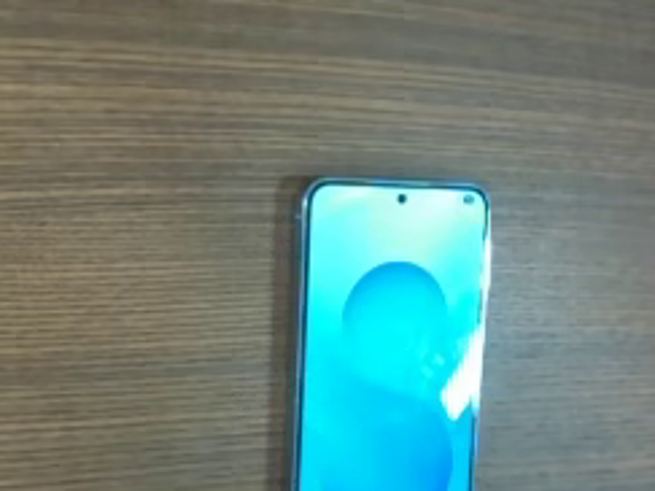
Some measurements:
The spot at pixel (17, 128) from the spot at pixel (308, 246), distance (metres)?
0.098 m
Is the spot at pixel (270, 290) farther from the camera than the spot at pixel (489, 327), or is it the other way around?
the spot at pixel (489, 327)
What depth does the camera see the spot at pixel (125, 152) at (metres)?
0.262 m
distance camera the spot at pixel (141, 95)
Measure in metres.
0.264 m
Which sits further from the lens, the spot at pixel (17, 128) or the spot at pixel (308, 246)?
the spot at pixel (308, 246)
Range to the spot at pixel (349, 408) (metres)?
0.293 m
